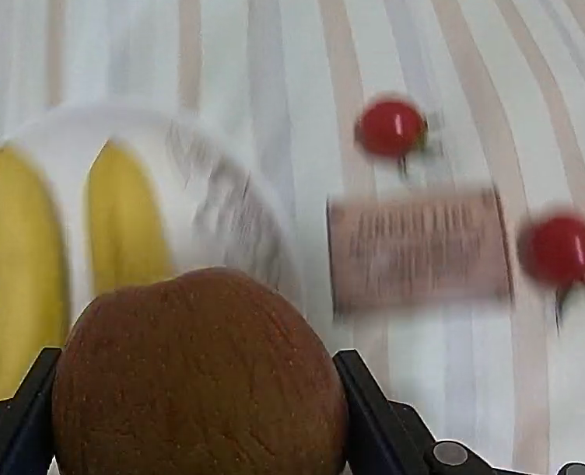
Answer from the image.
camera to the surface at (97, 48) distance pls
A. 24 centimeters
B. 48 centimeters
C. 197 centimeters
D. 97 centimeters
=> A
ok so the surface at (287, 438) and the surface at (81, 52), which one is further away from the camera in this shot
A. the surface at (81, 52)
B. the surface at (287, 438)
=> A
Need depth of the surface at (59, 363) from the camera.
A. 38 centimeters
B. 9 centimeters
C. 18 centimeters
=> B
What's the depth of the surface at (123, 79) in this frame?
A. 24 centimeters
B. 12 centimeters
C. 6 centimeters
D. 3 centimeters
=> A
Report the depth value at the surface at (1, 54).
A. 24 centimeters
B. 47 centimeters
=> A
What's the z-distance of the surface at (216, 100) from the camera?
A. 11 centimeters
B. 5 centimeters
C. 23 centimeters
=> C
